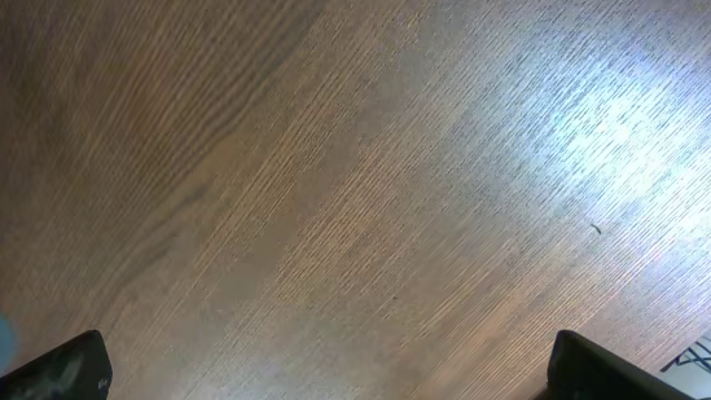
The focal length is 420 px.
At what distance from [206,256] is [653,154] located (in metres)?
0.295

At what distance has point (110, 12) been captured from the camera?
21.3 centimetres

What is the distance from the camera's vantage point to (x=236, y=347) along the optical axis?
0.302 m

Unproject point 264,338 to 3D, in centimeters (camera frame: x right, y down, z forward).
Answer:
(-6.6, 10.0, 30.1)

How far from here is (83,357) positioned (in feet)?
0.247

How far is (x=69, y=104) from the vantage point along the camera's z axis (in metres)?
0.228

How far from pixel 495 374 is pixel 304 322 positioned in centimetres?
15.9

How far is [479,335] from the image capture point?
0.319 metres

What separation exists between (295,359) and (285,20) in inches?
9.16

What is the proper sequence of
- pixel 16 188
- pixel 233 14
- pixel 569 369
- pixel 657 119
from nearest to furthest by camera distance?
pixel 569 369, pixel 233 14, pixel 16 188, pixel 657 119

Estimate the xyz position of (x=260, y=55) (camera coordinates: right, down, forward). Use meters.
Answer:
(-0.052, -0.080, 0.228)

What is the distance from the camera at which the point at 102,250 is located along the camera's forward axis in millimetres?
263

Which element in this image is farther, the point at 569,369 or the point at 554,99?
the point at 554,99

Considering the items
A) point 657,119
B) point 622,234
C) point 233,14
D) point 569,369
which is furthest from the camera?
point 622,234

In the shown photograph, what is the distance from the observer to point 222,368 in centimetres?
30.8

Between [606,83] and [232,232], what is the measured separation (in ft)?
0.804

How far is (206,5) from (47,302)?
224 mm

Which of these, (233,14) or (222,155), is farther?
(222,155)

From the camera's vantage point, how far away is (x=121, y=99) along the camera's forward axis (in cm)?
23.0

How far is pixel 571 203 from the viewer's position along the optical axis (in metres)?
0.284

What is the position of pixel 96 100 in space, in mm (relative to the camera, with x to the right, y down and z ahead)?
(-146, -56, 228)

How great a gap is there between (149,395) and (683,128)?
413 mm
